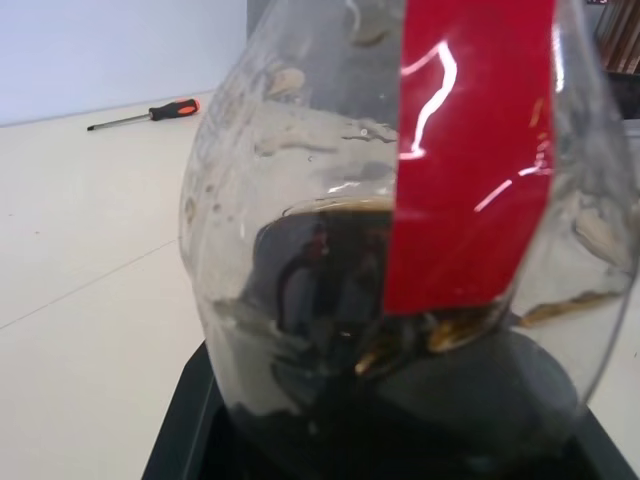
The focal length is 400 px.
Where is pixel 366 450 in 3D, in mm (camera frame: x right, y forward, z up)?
(8, 66, -34)

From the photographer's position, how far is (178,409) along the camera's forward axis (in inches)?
2.77

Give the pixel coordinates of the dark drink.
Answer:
(330, 290)

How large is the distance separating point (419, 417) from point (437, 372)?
0.011 metres

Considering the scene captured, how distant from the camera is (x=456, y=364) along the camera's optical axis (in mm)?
78

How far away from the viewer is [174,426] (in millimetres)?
67

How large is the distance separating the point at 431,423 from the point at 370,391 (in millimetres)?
11

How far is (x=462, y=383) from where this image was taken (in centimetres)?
7.4

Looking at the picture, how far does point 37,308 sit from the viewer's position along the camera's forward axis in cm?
24.9

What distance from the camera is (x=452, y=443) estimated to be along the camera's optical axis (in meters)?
0.065

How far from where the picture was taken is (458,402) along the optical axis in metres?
0.070

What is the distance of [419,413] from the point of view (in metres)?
0.067

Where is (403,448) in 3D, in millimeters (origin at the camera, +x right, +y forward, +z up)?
(14, 65, -34)
